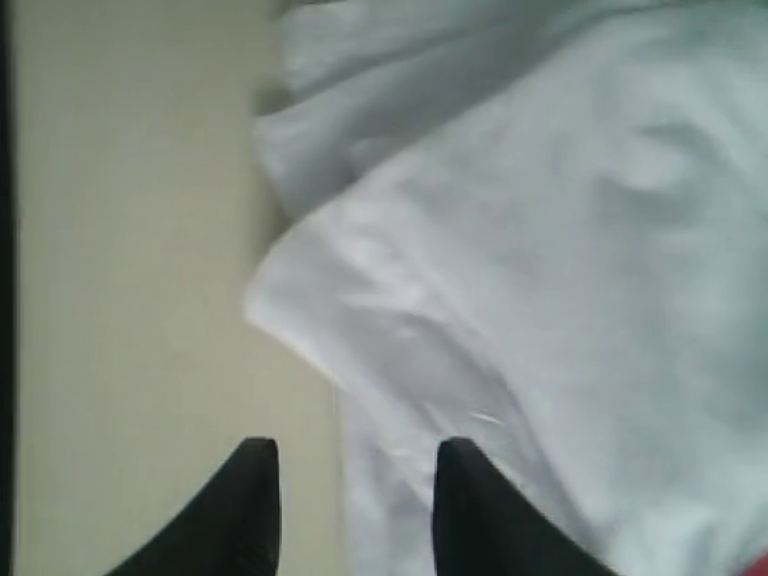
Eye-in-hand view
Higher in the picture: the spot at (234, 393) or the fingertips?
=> The spot at (234, 393)
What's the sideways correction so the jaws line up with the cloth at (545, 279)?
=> Right 6.6 cm
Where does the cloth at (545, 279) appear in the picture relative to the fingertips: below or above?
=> Above
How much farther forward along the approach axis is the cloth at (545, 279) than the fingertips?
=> 11.9 cm
